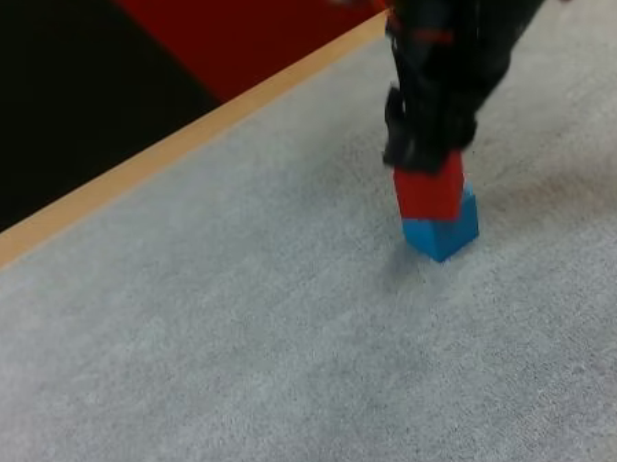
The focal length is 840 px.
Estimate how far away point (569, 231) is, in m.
0.580
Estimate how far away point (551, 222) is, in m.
0.589
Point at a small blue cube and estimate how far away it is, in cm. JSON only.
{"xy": [441, 241], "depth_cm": 56.5}
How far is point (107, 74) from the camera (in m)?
0.969
